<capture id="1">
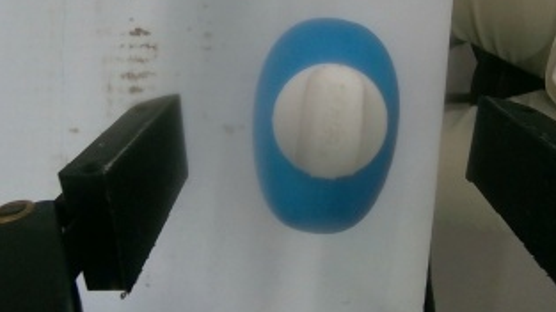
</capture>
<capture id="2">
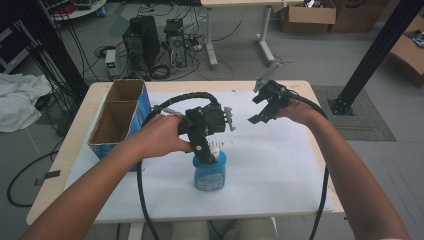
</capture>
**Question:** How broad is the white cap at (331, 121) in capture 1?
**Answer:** 1.3in.

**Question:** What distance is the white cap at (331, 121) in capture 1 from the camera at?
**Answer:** 4.0in.

